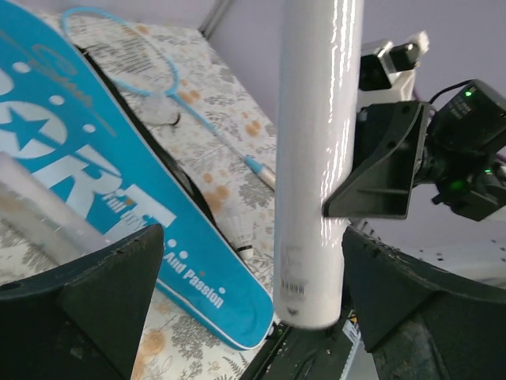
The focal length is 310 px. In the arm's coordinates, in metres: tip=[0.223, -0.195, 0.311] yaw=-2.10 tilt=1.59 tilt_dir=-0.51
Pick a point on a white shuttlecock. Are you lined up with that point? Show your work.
White shuttlecock: at (236, 225)
Where the gripper would land if it went straight down: (97, 355)
Gap right in the picture ≈ 0.156 m
Gap up in the picture ≈ 0.231 m
Picture right, in the arm's axes = (cos(yaw), sin(yaw)) = (cos(-2.10), sin(-2.10)) = (-0.505, -0.863)
Picture up, in the arm's axes = (-sin(yaw), cos(yaw)) = (0.863, -0.505)
Move = gap right × picture right + gap up × picture up = 0.156 × (-0.505, -0.863) + 0.231 × (0.863, -0.505) = (0.121, -0.251) m
Goal = tip + move = (0.223, -0.195) + (0.121, -0.251) = (0.344, -0.446) m
Length of the move = √(0.121² + (-0.251)²) = 0.279 m
Lined up (within 0.02 m)? 0.279 ≥ 0.02, so no
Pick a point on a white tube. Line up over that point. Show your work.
White tube: at (322, 33)
Where the gripper would land if it went straight down: (97, 355)
Gap right in the picture ≈ 0.018 m
Gap up in the picture ≈ 0.147 m
Picture right, in the arm's axes = (cos(yaw), sin(yaw)) = (cos(-2.10), sin(-2.10)) = (-0.505, -0.863)
Picture up, in the arm's axes = (-sin(yaw), cos(yaw)) = (0.863, -0.505)
Move = gap right × picture right + gap up × picture up = 0.018 × (-0.505, -0.863) + 0.147 × (0.863, -0.505) = (0.118, -0.090) m
Goal = tip + move = (0.223, -0.195) + (0.118, -0.090) = (0.341, -0.285) m
Length of the move = √(0.118² + (-0.090)²) = 0.148 m
Already lined up (within 0.02 m)? 0.148 ≥ 0.02, so no
